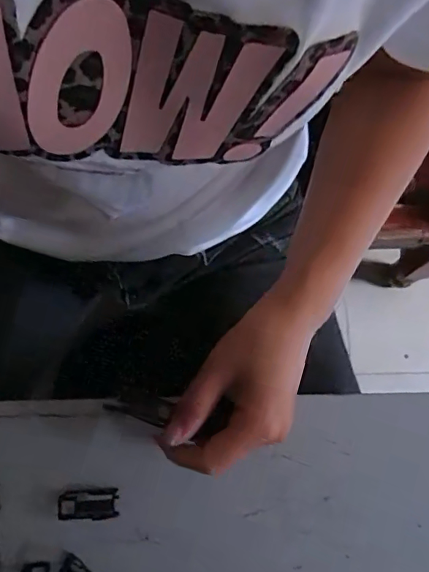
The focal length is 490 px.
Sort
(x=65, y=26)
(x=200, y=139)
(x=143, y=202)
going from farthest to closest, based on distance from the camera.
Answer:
(x=143, y=202)
(x=200, y=139)
(x=65, y=26)

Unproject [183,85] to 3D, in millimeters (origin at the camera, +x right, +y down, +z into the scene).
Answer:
(-14, -84, 216)

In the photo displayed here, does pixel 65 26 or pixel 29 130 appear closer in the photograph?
pixel 65 26

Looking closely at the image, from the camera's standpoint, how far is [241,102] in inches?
8.62

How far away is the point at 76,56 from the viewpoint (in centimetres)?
20.4

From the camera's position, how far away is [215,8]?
19.0cm

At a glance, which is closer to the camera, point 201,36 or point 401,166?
point 201,36

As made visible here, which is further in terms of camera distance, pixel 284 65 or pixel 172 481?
pixel 172 481

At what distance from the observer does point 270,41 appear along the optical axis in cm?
19.6

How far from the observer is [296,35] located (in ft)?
0.638

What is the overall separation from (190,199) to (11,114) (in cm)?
14.3

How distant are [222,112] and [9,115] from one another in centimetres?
9.3

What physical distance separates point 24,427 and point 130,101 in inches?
9.37

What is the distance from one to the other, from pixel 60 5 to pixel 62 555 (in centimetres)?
31.3

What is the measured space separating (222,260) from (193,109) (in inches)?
10.60

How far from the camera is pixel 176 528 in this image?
32.3 centimetres

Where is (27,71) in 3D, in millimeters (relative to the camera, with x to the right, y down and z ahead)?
(-75, -85, 200)

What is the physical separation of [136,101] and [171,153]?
2.9cm

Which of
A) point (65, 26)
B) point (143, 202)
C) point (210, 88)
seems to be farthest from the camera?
point (143, 202)

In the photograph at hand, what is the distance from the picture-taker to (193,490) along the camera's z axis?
0.334m

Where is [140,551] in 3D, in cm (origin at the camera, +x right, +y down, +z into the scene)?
(-5.1, 18.3, 31.5)

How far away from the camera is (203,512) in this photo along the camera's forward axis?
0.329 m

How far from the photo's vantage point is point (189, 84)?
0.705ft
